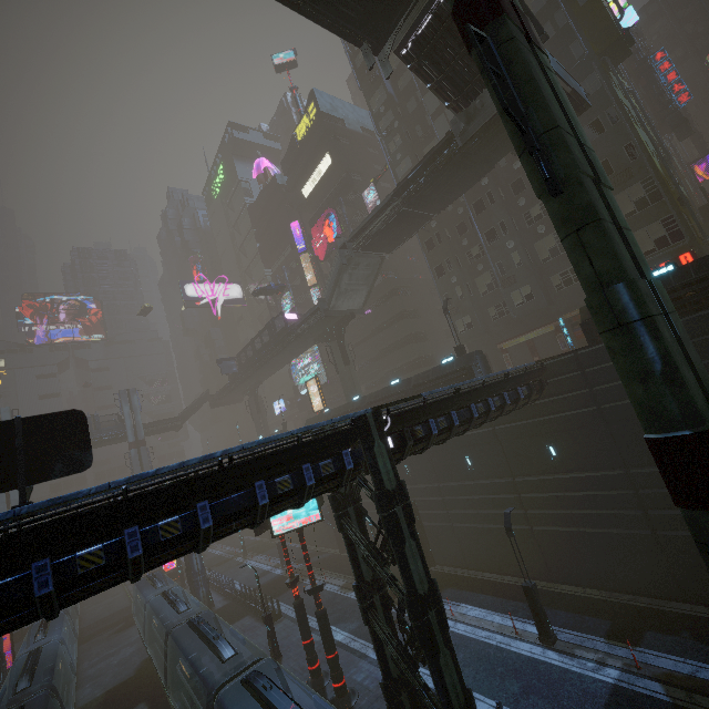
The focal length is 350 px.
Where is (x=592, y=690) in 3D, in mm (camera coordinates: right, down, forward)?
(8793, 12441, 13117)

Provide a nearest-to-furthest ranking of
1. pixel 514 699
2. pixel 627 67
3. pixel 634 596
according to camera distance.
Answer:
1. pixel 514 699
2. pixel 634 596
3. pixel 627 67

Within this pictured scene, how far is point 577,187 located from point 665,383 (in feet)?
11.3

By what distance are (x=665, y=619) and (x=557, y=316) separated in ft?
66.3

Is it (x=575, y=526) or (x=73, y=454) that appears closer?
(x=73, y=454)

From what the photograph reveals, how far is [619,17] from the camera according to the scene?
23969mm

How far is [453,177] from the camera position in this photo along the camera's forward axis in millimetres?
25172

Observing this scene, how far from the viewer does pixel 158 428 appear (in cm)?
5600

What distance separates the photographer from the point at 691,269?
1497 cm

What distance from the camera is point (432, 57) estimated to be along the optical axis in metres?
17.0

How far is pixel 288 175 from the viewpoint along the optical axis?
5719cm

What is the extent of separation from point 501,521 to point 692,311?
1518 centimetres

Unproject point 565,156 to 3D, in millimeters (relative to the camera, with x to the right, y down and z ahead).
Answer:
(3616, -3388, 6074)

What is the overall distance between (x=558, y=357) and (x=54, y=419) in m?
21.9

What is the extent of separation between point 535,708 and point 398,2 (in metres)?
29.6

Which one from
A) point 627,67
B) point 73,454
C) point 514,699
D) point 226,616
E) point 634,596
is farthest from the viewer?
point 627,67

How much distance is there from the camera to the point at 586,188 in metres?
5.98

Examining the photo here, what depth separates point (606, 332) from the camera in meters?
5.89

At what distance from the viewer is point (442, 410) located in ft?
44.5

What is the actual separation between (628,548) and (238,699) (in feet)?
60.0

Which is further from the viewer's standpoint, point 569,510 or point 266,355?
point 266,355

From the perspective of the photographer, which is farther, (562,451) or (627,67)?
(627,67)

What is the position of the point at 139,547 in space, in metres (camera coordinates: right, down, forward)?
(-4.19, 3.76, 6.89)
